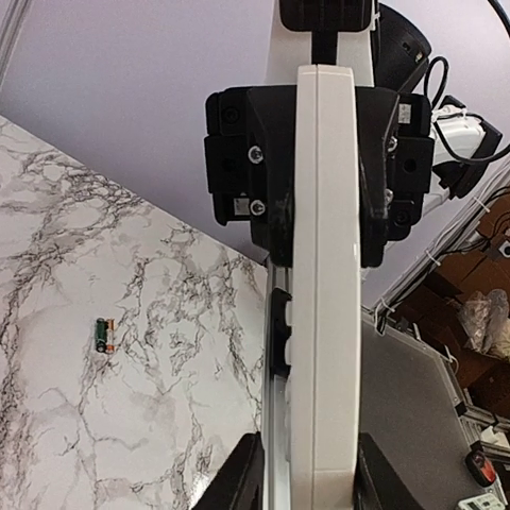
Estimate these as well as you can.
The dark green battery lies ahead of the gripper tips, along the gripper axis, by 9.1 in.
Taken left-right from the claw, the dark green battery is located 9.0 in to the left.
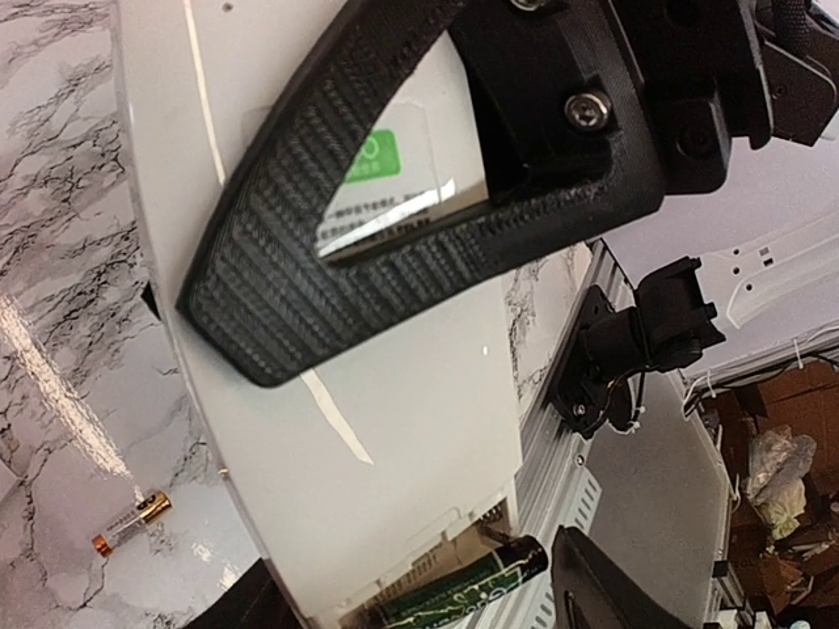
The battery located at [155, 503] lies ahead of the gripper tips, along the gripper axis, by 2.1 in.
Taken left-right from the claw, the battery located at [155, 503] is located 4.9 in to the left.
